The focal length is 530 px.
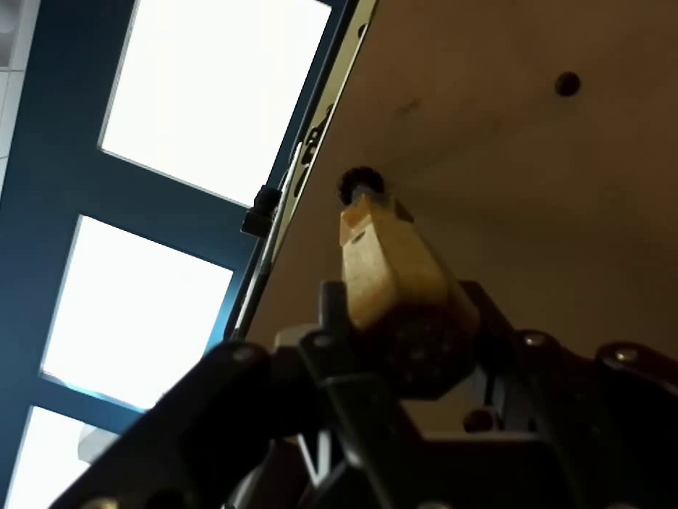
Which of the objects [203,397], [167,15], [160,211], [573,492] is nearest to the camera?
[573,492]

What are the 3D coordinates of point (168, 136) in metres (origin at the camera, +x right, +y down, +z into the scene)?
(-1.174, -0.813, 3.585)

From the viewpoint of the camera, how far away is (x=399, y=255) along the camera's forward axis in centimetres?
16.5

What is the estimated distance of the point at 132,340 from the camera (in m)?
4.066

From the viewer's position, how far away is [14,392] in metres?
4.151

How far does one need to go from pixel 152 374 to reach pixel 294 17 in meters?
2.879

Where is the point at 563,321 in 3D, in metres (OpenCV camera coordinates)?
(0.153, 0.046, 0.376)

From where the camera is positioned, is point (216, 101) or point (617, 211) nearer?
point (617, 211)

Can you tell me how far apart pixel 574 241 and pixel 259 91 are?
342.6cm

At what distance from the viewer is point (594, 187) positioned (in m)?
0.348

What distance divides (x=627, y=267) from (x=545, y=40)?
0.157 metres

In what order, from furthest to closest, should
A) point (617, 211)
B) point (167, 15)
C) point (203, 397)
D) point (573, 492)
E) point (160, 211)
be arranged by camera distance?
point (160, 211), point (167, 15), point (617, 211), point (203, 397), point (573, 492)

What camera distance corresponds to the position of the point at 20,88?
3.438 metres

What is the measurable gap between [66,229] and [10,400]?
1612 millimetres

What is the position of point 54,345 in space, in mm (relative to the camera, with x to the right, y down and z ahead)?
(-2259, 725, 4064)

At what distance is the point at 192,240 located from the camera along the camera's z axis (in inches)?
150.00

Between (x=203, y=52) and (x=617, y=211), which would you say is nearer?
(x=617, y=211)

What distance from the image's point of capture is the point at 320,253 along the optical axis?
35.1 cm

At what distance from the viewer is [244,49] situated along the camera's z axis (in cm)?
344.8

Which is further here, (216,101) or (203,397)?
(216,101)

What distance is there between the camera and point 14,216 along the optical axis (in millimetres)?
3702

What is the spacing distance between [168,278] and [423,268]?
3999mm

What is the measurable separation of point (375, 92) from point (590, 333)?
0.221 meters
